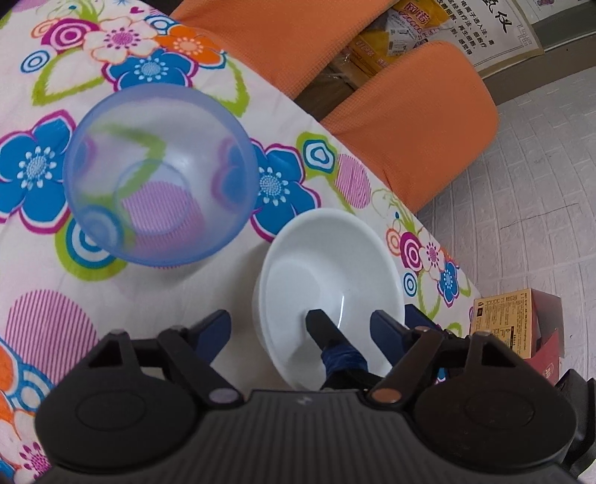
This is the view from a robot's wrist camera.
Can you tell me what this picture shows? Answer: A dark gripper reaches towards a white bowl beside a translucent bluish bowl on a flower-patterned tablecloth, with orange chairs and a pale tiled floor beyond.
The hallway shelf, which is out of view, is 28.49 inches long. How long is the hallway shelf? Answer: 28.49 inches
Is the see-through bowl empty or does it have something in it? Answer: It is empty.
Less than 50 centimeters from the camera: is that where the point at 326,283 is? Return JSON. Answer: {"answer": true}
Which of these is closer to the viewer: the pale tiled floor at 539,178 or the point at 517,328? Return JSON. Answer: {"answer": "point at 517,328"}
is the point at 339,72 more distant from the lens than the point at 125,127
Return JSON. Answer: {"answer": true}
How far does the point at 339,72 sit from the point at 125,127? [centimeters] Return JSON. Answer: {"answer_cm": 80.5}
